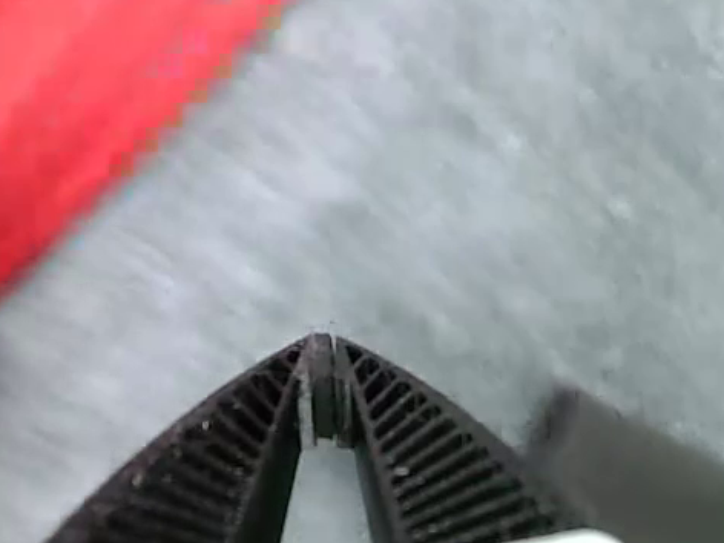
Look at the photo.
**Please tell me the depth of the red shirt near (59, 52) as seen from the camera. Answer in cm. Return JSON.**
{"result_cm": 13.4}

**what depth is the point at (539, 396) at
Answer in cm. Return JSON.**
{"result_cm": 16.4}

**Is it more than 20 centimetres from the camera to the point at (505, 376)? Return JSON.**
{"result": false}

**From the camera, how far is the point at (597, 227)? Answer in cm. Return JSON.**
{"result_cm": 16.5}

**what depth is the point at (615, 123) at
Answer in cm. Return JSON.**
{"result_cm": 16.5}

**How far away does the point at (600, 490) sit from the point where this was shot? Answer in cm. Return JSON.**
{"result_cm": 16.7}

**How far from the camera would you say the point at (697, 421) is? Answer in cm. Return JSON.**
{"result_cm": 17.4}

